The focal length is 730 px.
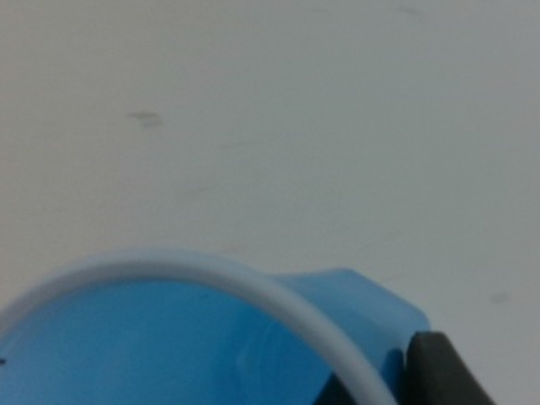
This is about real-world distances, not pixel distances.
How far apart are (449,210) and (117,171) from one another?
0.16m

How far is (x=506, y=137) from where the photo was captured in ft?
1.06

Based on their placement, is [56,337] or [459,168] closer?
[56,337]

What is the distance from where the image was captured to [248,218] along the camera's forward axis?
0.34 metres

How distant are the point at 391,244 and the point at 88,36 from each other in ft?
0.58

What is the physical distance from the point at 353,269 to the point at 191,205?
0.08m

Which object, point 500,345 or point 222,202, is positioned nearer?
point 500,345

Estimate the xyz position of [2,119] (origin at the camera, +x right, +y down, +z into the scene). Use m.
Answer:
(-0.127, -0.040, 0.371)

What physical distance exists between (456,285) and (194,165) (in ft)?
0.44

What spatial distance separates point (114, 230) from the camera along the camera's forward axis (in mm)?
357

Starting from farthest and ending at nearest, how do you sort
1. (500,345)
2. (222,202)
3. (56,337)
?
(222,202) > (500,345) > (56,337)

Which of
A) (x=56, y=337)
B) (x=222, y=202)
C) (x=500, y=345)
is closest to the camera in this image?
(x=56, y=337)

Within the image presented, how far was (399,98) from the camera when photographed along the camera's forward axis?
0.34 m

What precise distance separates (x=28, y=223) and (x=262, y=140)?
11.7 cm

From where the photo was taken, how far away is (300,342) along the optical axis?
0.662 feet

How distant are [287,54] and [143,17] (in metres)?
0.07

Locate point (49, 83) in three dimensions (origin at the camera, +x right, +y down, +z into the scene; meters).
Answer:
(-0.104, -0.057, 0.367)

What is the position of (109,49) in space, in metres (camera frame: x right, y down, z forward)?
(-0.076, -0.073, 0.363)

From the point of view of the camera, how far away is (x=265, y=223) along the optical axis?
1.126 ft

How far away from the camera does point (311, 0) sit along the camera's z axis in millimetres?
350

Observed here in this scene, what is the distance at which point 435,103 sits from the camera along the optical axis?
0.33m

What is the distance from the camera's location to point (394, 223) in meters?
0.33

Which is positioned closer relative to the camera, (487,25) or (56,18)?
(487,25)
